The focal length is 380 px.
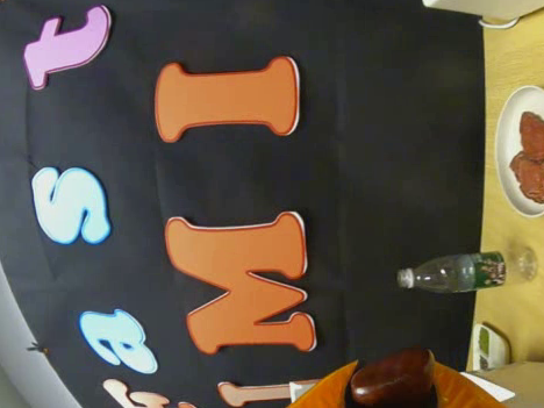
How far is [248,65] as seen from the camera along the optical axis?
2.200 ft

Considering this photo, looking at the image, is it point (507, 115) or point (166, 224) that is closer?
point (507, 115)

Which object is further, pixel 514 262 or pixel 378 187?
pixel 378 187

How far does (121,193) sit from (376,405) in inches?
29.89

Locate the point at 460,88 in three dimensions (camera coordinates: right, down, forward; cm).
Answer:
(35.9, -26.3, 63.2)

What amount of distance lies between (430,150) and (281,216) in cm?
32.9

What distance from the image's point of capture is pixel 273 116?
69.0cm

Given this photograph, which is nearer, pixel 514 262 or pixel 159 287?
pixel 514 262

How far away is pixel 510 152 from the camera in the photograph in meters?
0.509

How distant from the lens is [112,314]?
0.840 metres

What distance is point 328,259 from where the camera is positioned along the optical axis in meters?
0.746

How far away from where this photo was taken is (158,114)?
0.712 metres

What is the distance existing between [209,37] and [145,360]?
0.865 m

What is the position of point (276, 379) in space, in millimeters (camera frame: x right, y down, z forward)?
(-20, 491, 840)

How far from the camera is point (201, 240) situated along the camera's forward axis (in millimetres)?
757

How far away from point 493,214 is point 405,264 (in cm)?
22.1

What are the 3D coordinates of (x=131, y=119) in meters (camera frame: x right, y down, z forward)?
(-0.302, -0.190, 0.720)

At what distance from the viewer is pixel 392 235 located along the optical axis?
72.1 cm

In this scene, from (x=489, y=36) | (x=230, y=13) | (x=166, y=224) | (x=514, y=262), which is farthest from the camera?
(x=166, y=224)

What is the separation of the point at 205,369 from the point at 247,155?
1.966ft

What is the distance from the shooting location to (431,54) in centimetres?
62.3

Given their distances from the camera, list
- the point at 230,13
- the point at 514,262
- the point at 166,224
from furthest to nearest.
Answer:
the point at 166,224 → the point at 230,13 → the point at 514,262

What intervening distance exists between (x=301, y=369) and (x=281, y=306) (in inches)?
8.36
